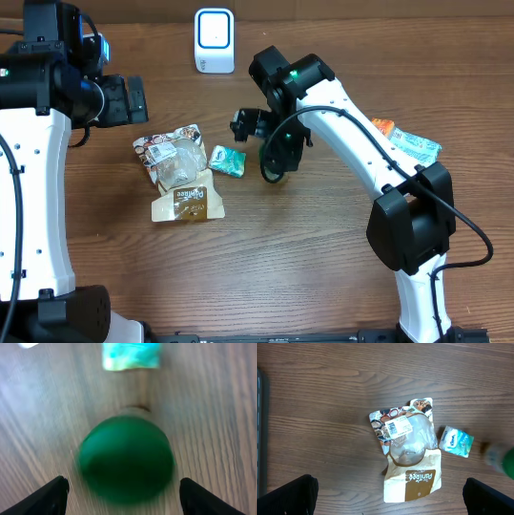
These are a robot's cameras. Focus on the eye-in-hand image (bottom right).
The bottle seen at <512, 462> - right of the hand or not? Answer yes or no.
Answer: yes
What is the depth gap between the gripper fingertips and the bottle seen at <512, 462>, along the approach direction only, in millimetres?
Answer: About 155 millimetres, forward only.
